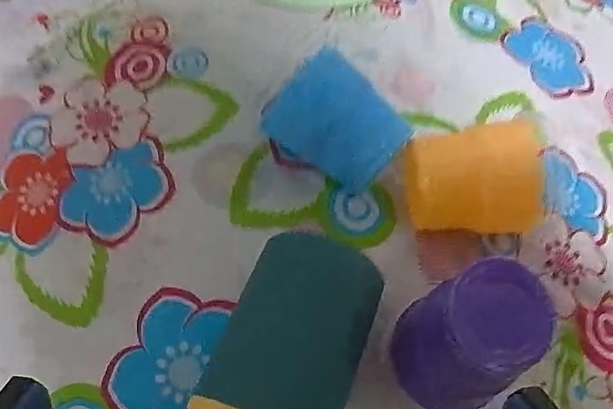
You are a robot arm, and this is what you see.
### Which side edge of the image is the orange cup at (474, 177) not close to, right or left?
left

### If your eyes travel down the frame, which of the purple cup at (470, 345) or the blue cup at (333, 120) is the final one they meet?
the purple cup

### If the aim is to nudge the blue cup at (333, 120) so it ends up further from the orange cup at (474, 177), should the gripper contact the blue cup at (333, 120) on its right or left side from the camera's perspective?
right

